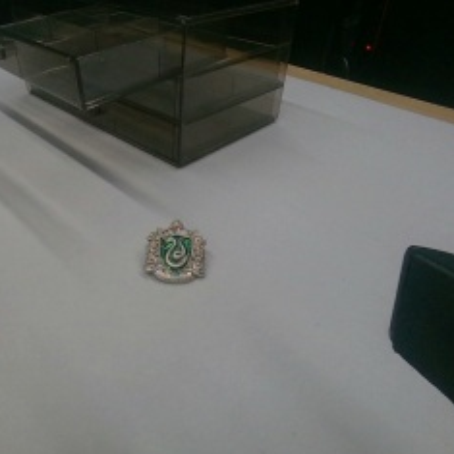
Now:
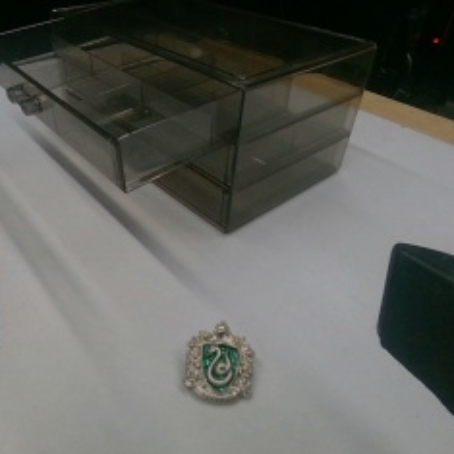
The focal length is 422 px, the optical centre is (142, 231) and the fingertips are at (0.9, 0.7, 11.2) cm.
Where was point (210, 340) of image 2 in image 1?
[166, 234]
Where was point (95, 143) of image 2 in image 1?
[55, 78]
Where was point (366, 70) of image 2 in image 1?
[289, 27]
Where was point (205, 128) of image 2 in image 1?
[153, 64]
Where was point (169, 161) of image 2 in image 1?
[123, 89]
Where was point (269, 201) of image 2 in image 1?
[216, 142]
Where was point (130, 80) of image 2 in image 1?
[85, 30]
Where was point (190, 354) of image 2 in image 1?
[149, 246]
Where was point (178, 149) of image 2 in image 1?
[131, 80]
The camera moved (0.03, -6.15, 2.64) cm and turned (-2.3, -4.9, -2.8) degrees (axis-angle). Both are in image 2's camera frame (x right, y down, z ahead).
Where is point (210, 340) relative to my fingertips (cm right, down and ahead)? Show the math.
Same point in image 1: (166, 234)
Lens distortion: small
Corrected for the turn = (166, 234) rotated by (2.3, 4.9, 2.8) degrees = (203, 219)
Shift in y = 219 - 340 = -121 px
Pixels from centre = 219 - 231 = -12 px
Depth = (focal length * move down - pixels from centre * move ahead) / shift = (422 * (-6.15) - (-12) * 2.64) / (-121) = (-2595.3 - (-31.68)) / (-121) = -2563.62 / (-121) = 21.2 cm
Right of the camera = (x - centre x) * depth / focal length = (210 - 142) * 21.2 / 422 = 3.4 cm
Down from the camera = (y - centre y) * depth / focal length = (340 - 231) * 21.2 / 422 = 5.5 cm
From the fingertips = (right, down, depth) - fingertips = (3.4, 5.5, 21.2) - (0.9, 0.7, 11.2) = (2.5, 4.8, 10.0) cm
Between the fingers? no
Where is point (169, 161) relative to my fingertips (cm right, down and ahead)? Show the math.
Same point in image 1: (123, 89)
Lens distortion: small
Corrected for the turn = (123, 89) rotated by (2.3, 4.9, 2.8) degrees = (167, 70)
Shift in y = 70 - 161 = -91 px
Pixels from centre = 70 - 231 = -161 px
Depth = (focal length * move down - pixels from centre * move ahead) / shift = (422 * (-6.15) - (-161) * 2.64) / (-91) = (-2595.3 - (-425.04)) / (-91) = -2170.26 / (-91) = 23.8 cm
Right of the camera = (x - centre x) * depth / focal length = (169 - 142) * 23.8 / 422 = 1.5 cm
Down from the camera = (y - centre y) * depth / focal length = (161 - 231) * 23.8 / 422 = -3.9 cm
From the fingertips = (right, down, depth) - fingertips = (1.5, -3.9, 23.8) - (0.9, 0.7, 11.2) = (0.6, -4.6, 12.6) cm
Between the fingers? no
